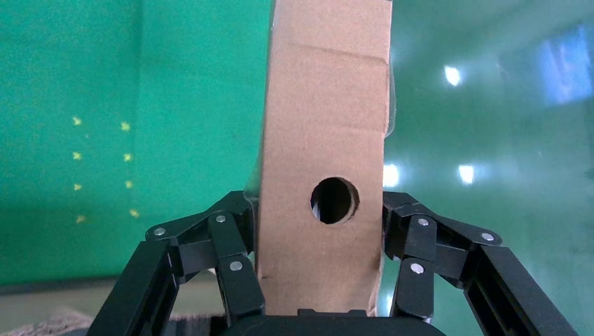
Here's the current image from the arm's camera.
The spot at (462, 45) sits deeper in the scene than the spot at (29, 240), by forty-two centimetres.
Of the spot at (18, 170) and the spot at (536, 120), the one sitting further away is the spot at (536, 120).
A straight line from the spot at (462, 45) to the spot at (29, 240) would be one hundred seven centimetres long.
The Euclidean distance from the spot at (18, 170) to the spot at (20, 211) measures six centimetres.
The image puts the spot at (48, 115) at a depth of forty-seven centimetres.
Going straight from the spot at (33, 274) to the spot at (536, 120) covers one hundred twenty-six centimetres.
